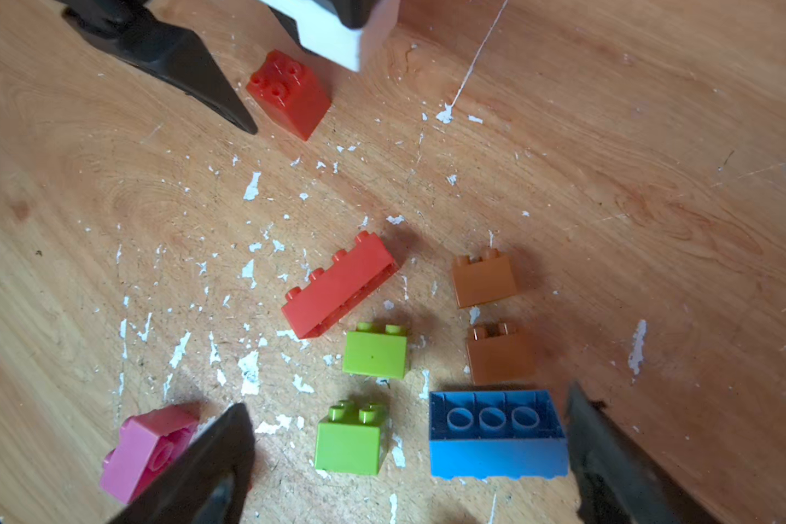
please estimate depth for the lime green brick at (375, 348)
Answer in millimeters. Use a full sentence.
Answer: In this image, the depth of the lime green brick at (375, 348) is roughly 189 millimeters.
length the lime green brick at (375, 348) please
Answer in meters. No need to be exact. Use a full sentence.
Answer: The physical length of the lime green brick at (375, 348) comes to roughly 0.03 meters.
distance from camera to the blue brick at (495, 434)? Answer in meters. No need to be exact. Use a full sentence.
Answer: From where the picture was taken, the blue brick at (495, 434) is about 0.18 meters away.
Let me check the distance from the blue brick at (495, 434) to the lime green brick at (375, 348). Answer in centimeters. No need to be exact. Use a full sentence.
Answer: The blue brick at (495, 434) and the lime green brick at (375, 348) are 7 centimeters apart.
